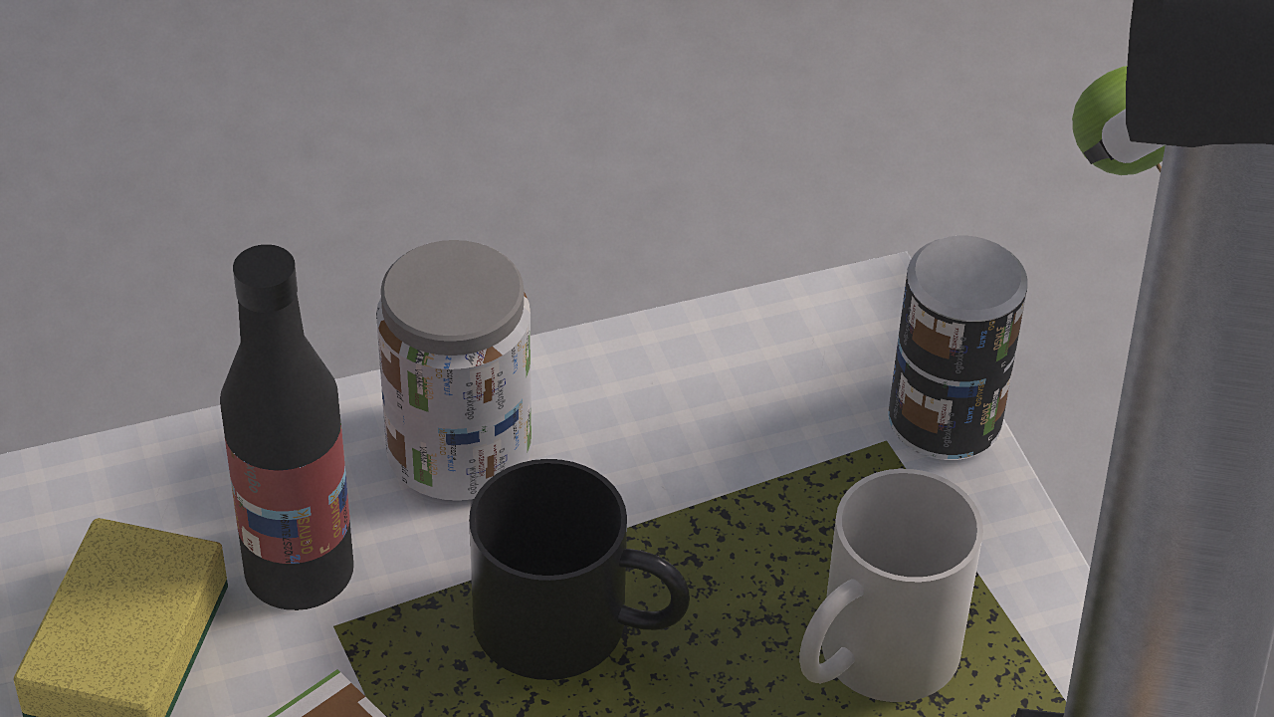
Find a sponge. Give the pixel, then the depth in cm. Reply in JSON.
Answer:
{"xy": [122, 624], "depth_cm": 134.8}

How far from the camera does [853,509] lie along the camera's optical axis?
1347mm

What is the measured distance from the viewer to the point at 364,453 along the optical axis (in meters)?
1.481

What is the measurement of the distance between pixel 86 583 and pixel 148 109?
137.9cm

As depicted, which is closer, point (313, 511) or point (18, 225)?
point (313, 511)

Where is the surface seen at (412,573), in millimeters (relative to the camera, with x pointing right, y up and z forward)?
(-123, -117, 1422)

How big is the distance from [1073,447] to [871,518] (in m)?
1.052

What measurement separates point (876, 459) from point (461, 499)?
239mm

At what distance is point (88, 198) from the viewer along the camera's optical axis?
2582 mm

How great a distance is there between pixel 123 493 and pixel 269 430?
0.192 metres

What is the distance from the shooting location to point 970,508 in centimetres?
132.9

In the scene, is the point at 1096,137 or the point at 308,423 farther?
the point at 1096,137

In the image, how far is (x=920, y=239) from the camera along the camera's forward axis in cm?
256.6

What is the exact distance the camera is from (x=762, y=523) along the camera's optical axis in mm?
1451

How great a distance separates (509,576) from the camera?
1.317 m

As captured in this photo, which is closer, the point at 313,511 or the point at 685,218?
the point at 313,511

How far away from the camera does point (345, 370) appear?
2.428 metres

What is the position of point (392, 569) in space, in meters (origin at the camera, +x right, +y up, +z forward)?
(-0.134, -0.115, 1.423)

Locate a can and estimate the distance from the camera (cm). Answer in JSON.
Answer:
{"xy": [956, 347], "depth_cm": 141.4}
